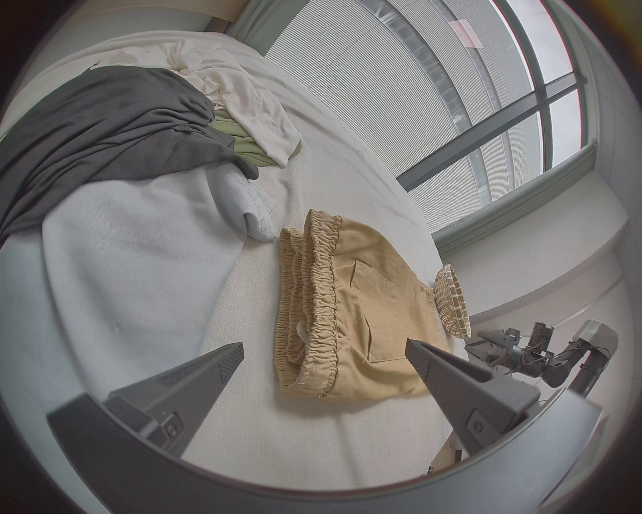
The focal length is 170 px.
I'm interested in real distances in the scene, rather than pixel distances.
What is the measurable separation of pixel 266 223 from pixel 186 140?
103mm

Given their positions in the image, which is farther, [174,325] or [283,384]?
[283,384]

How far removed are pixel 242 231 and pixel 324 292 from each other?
0.284 ft

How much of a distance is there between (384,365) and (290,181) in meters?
0.259

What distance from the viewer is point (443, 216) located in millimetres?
1452

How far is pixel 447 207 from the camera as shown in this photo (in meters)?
1.365

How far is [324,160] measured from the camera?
0.344 metres

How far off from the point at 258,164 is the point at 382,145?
122.3cm

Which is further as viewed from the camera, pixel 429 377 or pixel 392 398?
pixel 392 398

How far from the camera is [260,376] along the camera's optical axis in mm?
112

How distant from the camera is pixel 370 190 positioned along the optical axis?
0.466 meters

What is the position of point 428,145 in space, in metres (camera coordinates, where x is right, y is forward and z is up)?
(0.819, 1.046, 0.850)

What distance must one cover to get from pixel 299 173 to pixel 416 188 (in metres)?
1.358

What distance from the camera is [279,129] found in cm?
23.9

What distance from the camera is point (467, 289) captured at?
1456mm

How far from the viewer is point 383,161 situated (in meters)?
1.184

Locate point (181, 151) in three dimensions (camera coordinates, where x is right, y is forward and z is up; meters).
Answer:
(-0.110, 0.100, 0.084)

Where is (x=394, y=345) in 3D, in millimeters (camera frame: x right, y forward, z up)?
(91, 191, -109)

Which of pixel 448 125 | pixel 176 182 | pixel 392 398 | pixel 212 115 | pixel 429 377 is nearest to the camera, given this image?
pixel 429 377

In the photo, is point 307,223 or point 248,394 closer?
point 248,394

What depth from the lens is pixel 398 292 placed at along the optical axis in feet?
0.919

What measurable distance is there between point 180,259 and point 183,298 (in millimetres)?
26

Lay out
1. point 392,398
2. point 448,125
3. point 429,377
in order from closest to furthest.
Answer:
point 429,377, point 392,398, point 448,125
